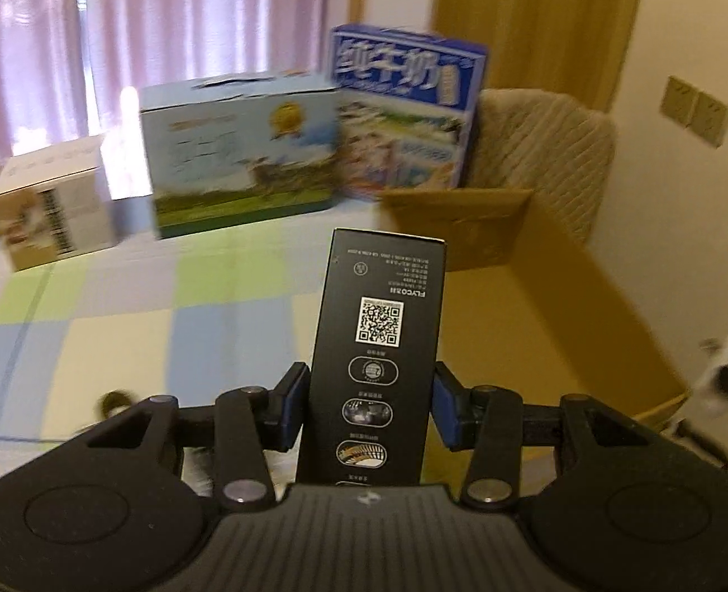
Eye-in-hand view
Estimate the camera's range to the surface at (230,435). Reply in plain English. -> 81 mm.
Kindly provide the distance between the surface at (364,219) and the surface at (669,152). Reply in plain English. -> Close to 664 mm.
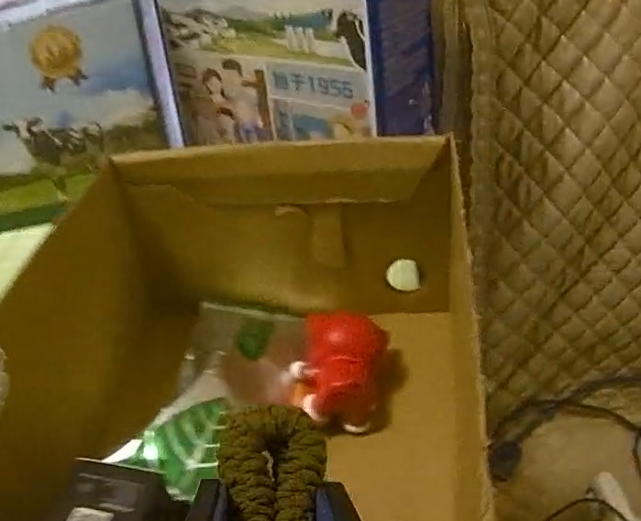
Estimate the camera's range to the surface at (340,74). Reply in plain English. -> 509 mm.
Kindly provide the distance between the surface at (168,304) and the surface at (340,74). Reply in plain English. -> Close to 214 mm.
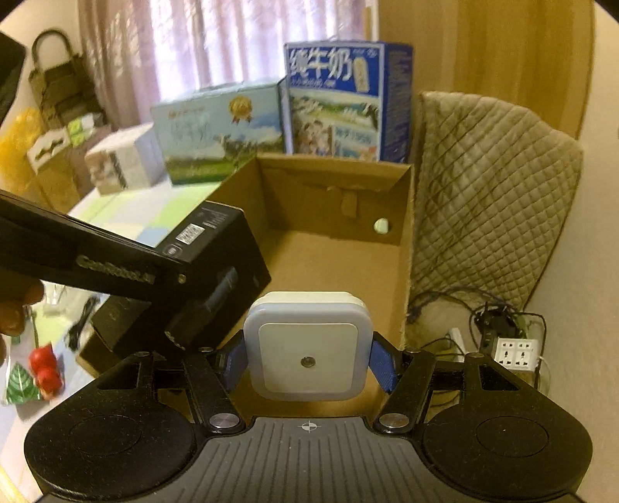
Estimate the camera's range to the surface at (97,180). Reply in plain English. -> 583 mm.
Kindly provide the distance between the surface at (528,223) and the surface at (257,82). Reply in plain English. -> Close to 661 mm.
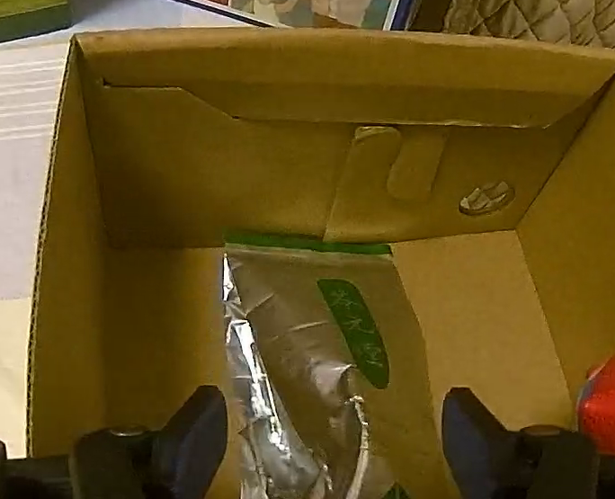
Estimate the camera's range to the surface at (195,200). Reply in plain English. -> 278 mm.
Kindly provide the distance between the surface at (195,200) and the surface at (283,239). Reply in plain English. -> Close to 49 mm.
